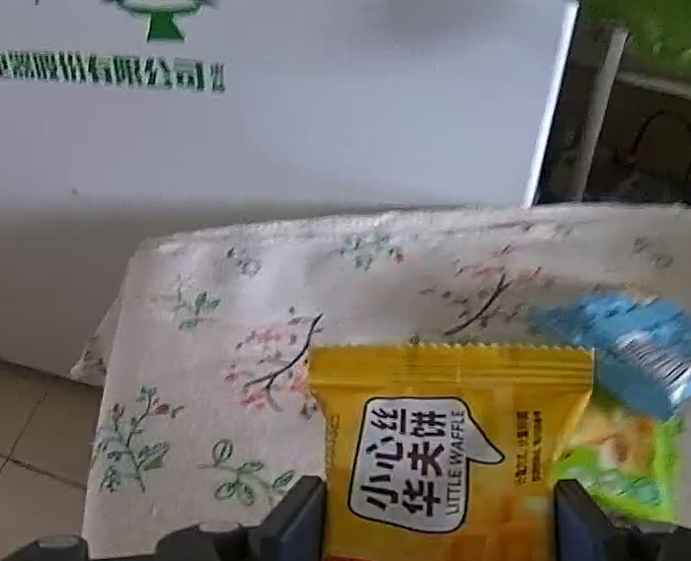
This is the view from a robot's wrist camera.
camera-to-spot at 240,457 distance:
0.251 metres
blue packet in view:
yes
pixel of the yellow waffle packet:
441,507
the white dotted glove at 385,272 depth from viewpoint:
no white dotted glove in this image
